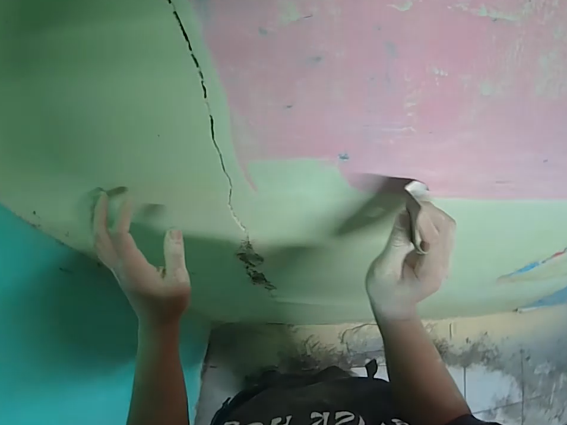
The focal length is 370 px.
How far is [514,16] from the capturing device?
17.1 cm

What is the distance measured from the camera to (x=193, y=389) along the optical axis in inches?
53.53

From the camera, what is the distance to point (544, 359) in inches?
49.63

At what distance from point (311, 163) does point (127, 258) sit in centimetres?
22.0

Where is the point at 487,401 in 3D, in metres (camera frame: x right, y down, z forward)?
(0.887, 0.809, 1.232)

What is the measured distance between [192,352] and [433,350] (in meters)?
1.135

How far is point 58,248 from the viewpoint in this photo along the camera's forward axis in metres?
0.566

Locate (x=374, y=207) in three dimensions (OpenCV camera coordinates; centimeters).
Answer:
(10.7, -0.5, 42.3)

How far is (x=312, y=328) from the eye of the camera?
4.857ft

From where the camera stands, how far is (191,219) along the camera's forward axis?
0.473 m

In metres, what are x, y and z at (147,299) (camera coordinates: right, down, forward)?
(-0.154, 0.101, 0.389)

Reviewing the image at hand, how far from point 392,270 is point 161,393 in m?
0.314

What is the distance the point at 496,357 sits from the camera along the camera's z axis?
4.280 ft

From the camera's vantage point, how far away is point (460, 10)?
176mm

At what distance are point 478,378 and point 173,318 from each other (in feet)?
4.732

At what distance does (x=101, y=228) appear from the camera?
0.373 meters

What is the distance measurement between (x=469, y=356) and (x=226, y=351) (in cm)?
105.8
